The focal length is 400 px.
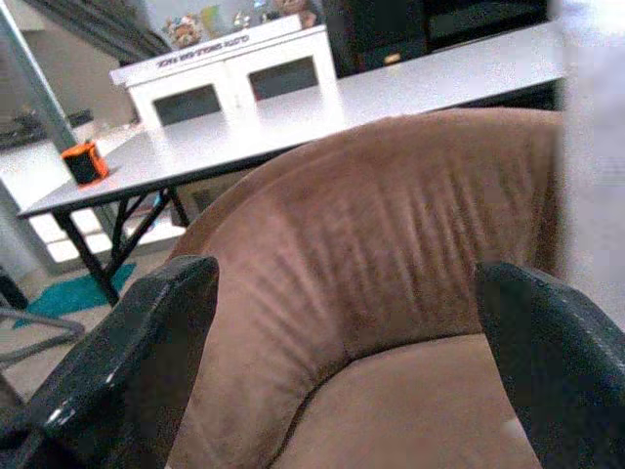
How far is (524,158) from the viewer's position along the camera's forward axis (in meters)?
0.589

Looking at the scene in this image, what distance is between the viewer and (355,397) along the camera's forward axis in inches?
24.24

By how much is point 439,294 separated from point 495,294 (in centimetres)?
57.9

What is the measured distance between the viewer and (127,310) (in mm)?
70

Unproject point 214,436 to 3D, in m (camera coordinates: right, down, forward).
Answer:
(-0.128, 0.252, 0.498)

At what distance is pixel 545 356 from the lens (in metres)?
0.074

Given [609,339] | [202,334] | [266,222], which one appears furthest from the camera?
[266,222]

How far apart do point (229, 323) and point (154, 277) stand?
1.567 feet

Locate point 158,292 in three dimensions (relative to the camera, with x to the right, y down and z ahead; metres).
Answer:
(-0.030, 0.011, 0.074)

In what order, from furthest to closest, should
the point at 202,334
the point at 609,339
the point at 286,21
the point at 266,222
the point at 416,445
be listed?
the point at 286,21 > the point at 266,222 > the point at 416,445 > the point at 202,334 > the point at 609,339

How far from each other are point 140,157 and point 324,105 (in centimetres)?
46.7

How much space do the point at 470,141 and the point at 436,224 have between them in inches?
5.50

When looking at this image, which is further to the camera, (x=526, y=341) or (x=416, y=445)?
(x=416, y=445)

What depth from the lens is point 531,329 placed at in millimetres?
78

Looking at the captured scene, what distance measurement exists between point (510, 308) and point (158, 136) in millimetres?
1195

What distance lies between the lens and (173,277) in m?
0.079

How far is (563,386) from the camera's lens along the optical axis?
69 millimetres

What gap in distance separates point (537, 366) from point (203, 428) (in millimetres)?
498

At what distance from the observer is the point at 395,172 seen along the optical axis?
625 mm

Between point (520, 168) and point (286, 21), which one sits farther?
point (286, 21)

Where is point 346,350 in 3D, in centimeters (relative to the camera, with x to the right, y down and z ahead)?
(5.2, 19.4, 67.4)

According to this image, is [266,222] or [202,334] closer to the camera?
[202,334]

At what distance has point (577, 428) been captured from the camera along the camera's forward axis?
0.066 m
